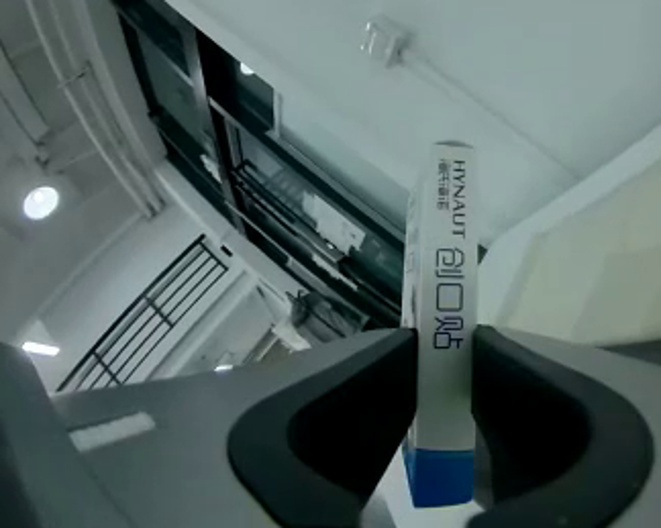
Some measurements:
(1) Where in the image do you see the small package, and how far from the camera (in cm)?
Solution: (x=445, y=278), 10 centimeters
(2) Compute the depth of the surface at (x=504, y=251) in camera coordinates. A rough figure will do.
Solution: Approx. 64 centimeters
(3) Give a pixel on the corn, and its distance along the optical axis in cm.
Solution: No corn visible
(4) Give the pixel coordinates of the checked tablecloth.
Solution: Not in the image
